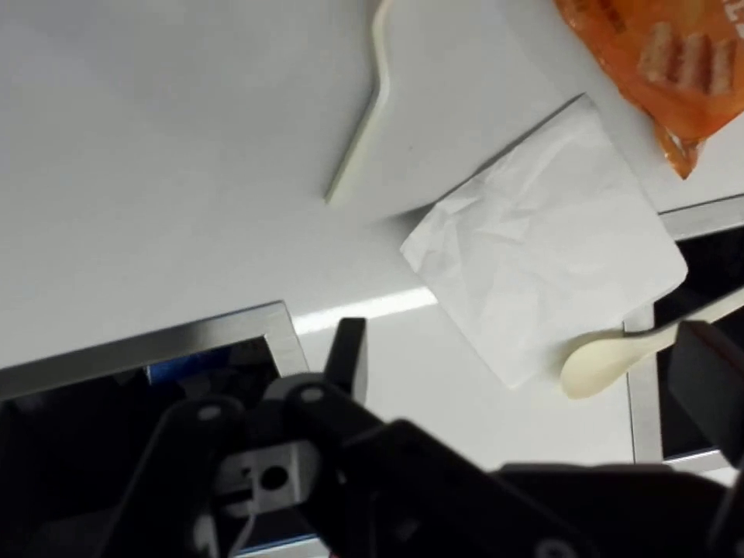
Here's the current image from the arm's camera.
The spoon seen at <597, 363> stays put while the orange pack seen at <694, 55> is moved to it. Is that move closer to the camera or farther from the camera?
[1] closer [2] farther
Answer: 2
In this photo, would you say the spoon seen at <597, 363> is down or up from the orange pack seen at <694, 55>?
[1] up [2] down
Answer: 2
